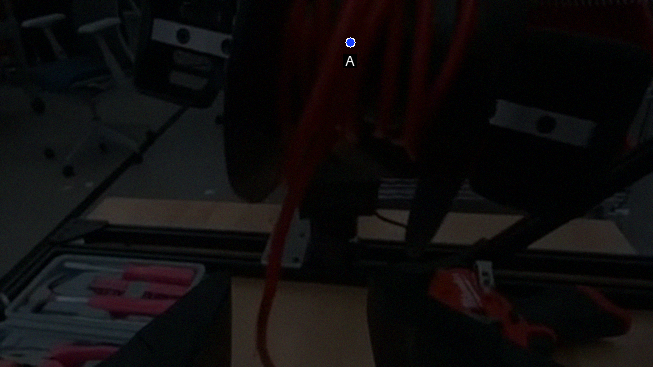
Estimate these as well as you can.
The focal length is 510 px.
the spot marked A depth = 7.7 centimeters
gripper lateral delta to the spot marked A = right: 0.4 centimeters
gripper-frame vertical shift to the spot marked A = up: 5.3 centimeters
